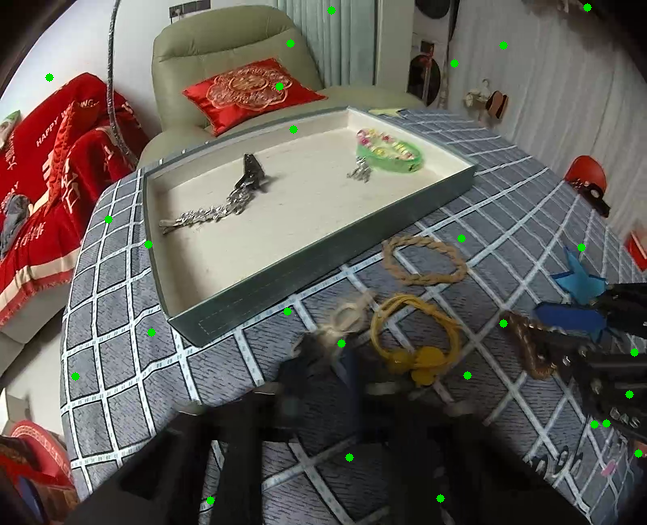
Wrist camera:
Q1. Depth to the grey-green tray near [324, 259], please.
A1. 145 mm

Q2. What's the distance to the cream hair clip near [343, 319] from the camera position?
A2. 141 mm

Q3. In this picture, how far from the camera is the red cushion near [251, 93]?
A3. 643 mm

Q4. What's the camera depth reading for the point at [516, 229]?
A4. 194 mm

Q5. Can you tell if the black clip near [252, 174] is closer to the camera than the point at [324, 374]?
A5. no

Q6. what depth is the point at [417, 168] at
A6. 242 mm

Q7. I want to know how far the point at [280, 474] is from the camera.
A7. 89 mm

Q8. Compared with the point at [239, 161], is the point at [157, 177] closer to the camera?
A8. yes

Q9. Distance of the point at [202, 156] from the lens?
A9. 234 mm

